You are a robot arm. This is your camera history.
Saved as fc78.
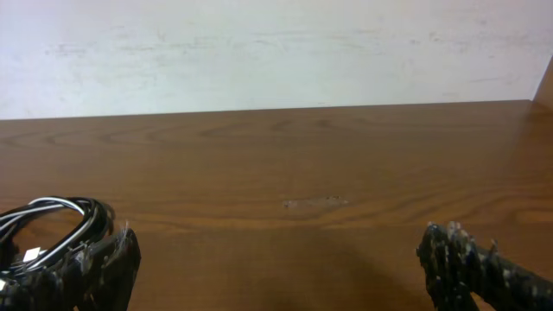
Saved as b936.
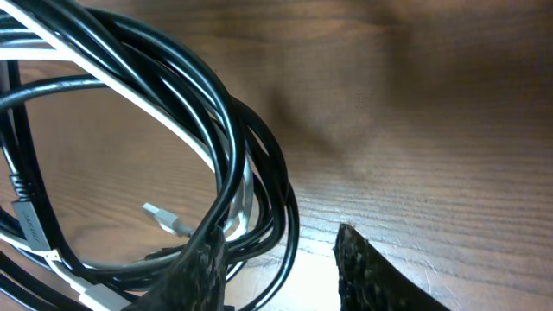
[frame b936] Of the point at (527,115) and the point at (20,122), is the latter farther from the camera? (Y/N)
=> N
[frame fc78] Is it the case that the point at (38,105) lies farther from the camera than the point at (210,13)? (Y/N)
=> Y
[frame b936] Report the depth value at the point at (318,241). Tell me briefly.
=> I'd say 21.8 cm.
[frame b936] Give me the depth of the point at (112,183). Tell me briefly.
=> Depth: 31.9 cm.
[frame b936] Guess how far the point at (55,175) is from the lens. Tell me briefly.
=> Maybe 36.6 cm.
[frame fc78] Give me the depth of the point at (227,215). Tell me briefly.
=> About 34.5 cm.
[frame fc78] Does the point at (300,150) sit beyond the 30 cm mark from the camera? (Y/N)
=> Y
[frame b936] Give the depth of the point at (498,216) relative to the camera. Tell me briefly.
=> 17.1 cm from the camera.
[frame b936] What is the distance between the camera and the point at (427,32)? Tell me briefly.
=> About 19.0 cm.
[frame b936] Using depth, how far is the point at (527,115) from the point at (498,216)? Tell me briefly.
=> Around 6.3 cm.
